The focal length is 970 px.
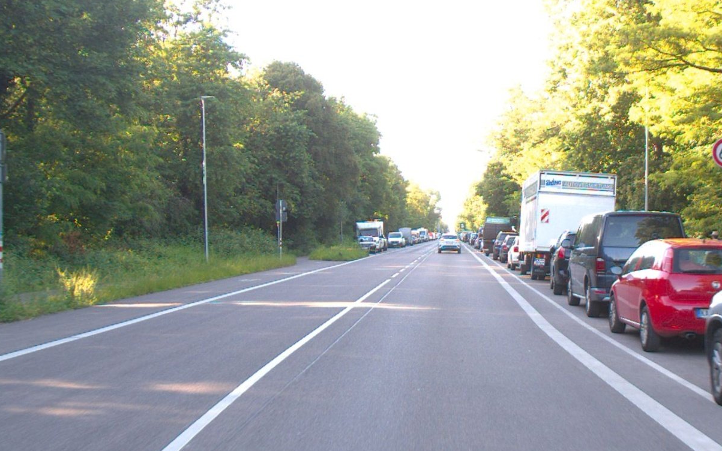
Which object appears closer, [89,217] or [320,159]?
[89,217]

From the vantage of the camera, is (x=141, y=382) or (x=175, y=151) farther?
(x=175, y=151)

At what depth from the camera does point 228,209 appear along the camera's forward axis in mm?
62430

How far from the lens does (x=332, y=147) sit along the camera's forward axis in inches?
3165

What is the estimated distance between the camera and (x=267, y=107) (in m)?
68.6

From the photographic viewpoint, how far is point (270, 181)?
75.2 m

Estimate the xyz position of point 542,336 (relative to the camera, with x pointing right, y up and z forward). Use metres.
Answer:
(2.79, -1.63, 14.72)

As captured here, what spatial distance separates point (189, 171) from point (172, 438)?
50463mm

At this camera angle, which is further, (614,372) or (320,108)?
(320,108)

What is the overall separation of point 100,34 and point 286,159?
41.5m

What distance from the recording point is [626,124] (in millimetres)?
46900

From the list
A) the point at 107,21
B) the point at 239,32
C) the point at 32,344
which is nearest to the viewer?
the point at 32,344

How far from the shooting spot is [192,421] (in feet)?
26.1

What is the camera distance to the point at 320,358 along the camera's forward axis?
12.0 metres

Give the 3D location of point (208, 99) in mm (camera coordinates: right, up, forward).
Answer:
(-8013, 6365, 51947)

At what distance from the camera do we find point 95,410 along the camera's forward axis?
876 centimetres

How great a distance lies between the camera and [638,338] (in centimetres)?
1459

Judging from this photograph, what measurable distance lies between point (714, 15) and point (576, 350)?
938 inches

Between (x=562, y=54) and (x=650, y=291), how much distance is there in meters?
38.7

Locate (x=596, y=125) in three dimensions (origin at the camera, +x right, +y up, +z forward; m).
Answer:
(11.41, 4.66, 46.26)

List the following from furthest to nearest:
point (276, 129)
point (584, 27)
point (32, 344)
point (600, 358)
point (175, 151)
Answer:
1. point (276, 129)
2. point (175, 151)
3. point (584, 27)
4. point (32, 344)
5. point (600, 358)

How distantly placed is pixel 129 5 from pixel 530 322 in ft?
64.1

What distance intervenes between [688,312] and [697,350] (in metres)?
1.02
